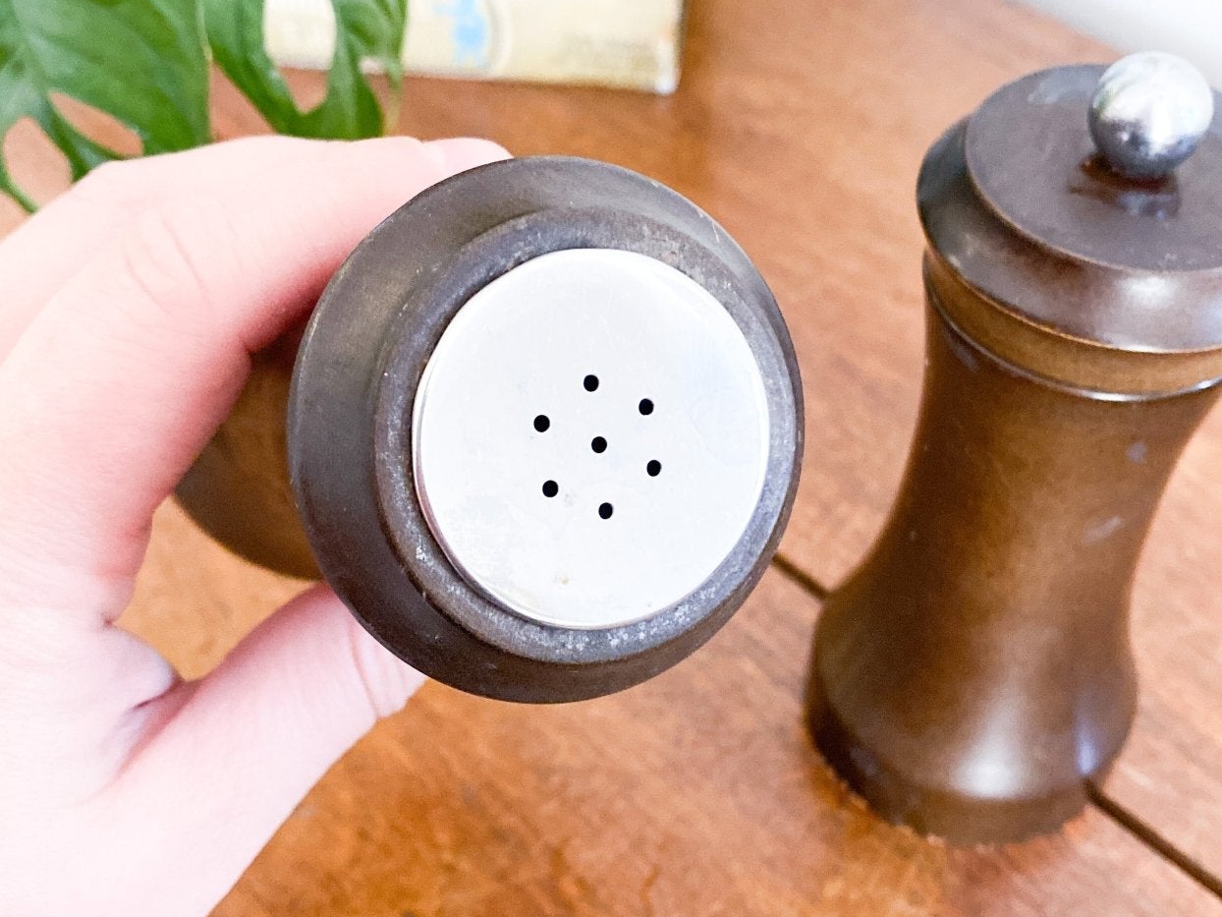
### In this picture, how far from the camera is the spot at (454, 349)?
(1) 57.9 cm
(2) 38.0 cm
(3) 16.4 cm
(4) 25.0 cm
4

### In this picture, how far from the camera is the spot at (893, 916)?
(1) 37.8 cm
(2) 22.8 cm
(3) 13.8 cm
1

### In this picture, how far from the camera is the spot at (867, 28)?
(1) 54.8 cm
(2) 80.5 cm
1

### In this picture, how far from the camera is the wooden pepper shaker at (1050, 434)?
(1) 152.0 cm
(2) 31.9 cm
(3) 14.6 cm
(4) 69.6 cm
2

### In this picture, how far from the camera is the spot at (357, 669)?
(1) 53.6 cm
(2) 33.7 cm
2

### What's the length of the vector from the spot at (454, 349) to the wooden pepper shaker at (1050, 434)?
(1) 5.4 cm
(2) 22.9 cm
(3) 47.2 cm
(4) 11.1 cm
4

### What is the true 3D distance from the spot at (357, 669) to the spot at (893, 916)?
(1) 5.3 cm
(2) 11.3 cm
2

